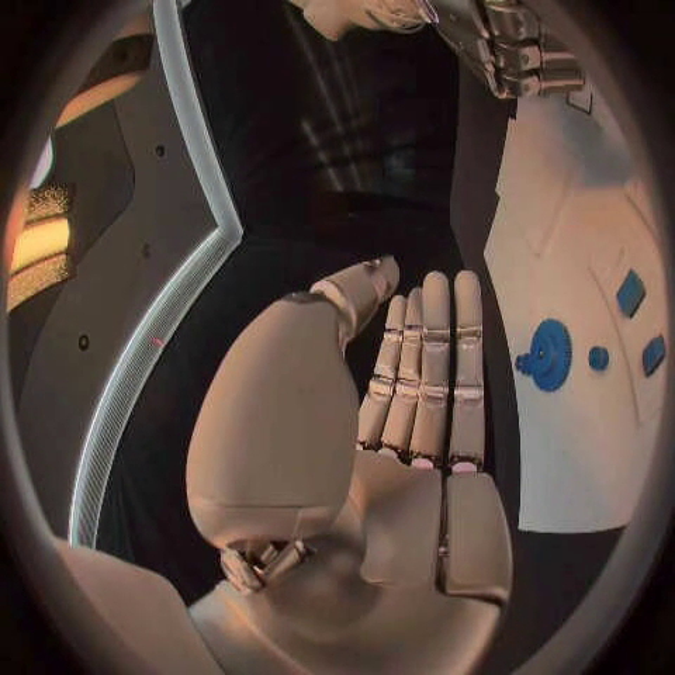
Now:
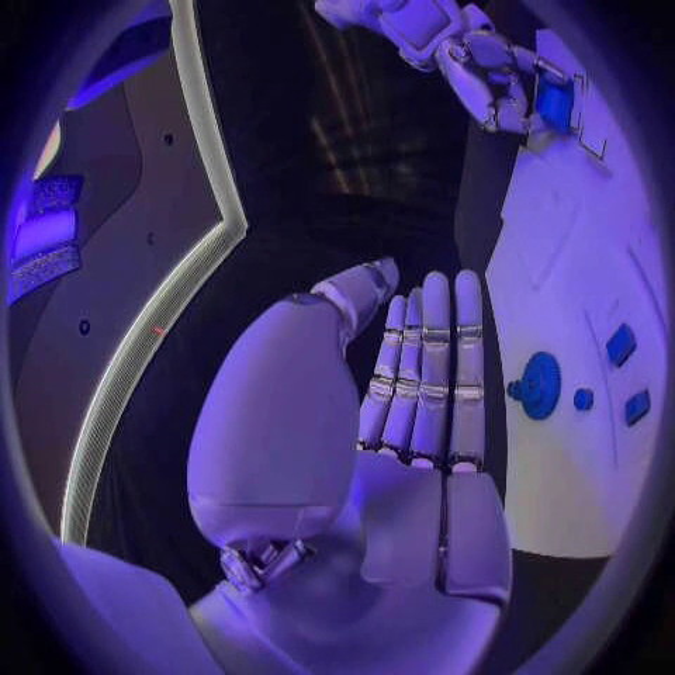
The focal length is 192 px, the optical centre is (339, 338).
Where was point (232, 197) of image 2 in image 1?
[226, 203]
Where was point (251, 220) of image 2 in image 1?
[245, 225]
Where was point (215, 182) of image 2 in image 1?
[209, 190]
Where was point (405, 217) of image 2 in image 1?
[400, 210]
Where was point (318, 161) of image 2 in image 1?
[310, 161]
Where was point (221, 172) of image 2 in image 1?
[214, 180]
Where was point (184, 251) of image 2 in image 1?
[181, 260]
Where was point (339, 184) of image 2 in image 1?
[332, 183]
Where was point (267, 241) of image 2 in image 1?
[263, 245]
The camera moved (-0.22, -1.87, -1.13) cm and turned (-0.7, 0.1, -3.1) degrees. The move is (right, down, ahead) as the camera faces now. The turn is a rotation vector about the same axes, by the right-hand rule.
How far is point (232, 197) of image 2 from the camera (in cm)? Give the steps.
Same point in image 1: (226, 203)
Lens distortion: too large to triangulate
Depth by eye: about 129.6 cm
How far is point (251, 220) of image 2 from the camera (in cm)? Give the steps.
Same point in image 1: (245, 225)
Lens distortion: too large to triangulate
Depth by eye: about 146.1 cm
